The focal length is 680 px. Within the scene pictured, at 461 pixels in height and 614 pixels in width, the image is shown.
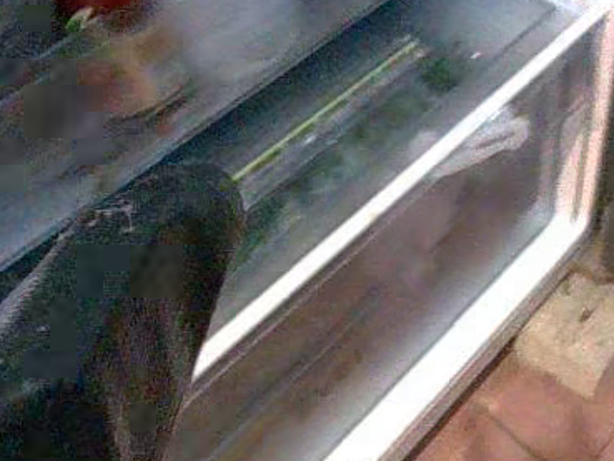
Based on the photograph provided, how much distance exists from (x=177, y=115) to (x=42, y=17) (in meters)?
0.105

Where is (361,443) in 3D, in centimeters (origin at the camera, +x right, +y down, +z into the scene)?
(4.8, 18.0, 60.0)

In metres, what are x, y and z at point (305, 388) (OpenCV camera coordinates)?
(0.000, 0.109, 0.491)

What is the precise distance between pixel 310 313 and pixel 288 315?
0.082 ft

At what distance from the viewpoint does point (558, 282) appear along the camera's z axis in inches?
27.99

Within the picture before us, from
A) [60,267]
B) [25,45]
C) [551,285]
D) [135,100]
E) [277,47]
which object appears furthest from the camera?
[551,285]

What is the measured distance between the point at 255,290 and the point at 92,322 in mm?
324

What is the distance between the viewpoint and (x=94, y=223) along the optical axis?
3.10 inches

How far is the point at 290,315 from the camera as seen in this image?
397 mm

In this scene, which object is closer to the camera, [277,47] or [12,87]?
[12,87]

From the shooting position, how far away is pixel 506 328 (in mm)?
656

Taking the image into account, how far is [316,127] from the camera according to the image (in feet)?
1.480

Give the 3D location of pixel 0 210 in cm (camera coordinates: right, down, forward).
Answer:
(-16.0, -1.2, 38.6)

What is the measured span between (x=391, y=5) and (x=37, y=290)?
1.567ft

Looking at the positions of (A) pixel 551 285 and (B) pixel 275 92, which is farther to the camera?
(A) pixel 551 285

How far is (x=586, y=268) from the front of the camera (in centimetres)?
69.4

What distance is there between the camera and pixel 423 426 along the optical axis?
628 mm

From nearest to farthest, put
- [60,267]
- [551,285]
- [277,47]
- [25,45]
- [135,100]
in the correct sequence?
[60,267] → [25,45] → [135,100] → [277,47] → [551,285]

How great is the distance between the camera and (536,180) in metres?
0.583

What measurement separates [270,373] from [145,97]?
179 millimetres

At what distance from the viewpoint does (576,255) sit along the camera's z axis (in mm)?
678

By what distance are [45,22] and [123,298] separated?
0.317 metres

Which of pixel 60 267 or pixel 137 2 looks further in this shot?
pixel 137 2
